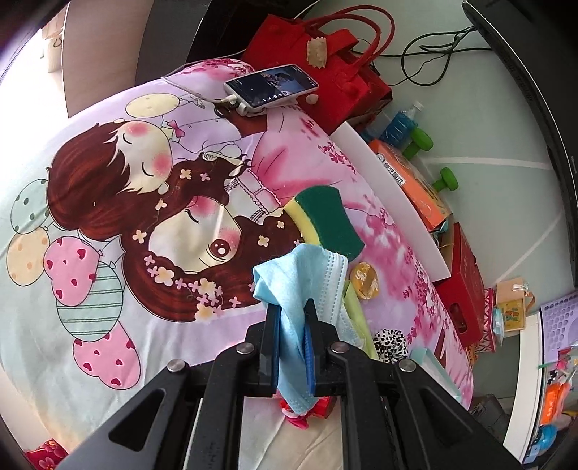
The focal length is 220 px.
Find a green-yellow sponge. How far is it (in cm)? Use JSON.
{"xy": [318, 213], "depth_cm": 24.7}
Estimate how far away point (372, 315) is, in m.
0.287
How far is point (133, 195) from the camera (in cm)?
17.2
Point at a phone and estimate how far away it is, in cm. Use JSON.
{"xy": [259, 90], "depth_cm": 27.4}
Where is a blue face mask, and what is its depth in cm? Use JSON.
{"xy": [314, 273], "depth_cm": 12.2}
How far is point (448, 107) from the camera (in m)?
0.409
